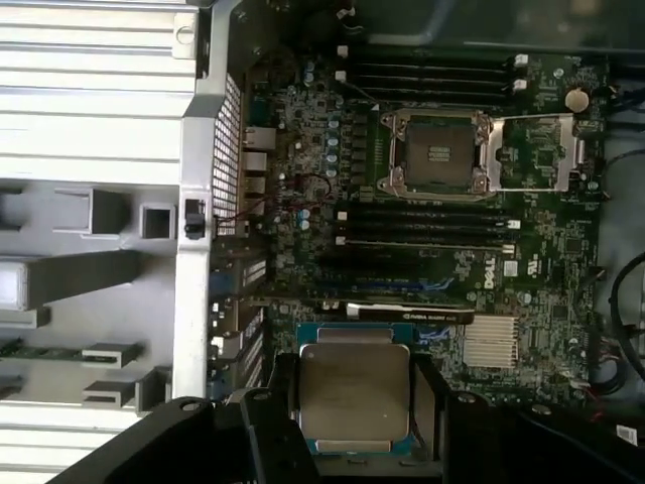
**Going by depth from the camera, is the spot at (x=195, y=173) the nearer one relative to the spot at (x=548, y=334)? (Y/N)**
Y

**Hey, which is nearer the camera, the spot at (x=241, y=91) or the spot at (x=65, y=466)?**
the spot at (x=241, y=91)

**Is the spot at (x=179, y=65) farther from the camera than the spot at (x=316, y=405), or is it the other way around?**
the spot at (x=179, y=65)

